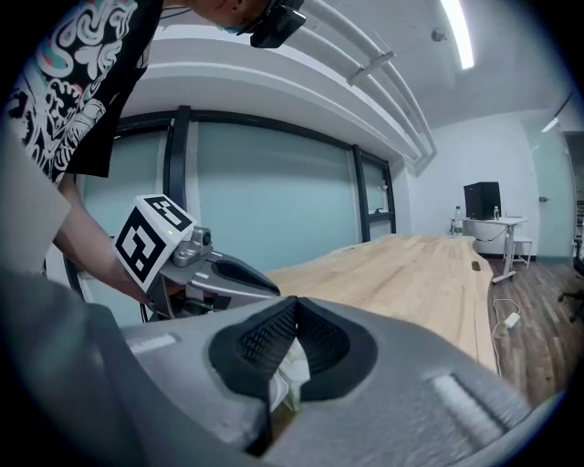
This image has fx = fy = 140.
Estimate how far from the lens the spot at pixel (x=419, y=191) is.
2.27 m
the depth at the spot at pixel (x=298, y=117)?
0.95 m
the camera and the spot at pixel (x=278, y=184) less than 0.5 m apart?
no
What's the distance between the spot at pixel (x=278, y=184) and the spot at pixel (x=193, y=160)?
0.64 m
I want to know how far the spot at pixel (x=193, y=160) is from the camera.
0.74 m
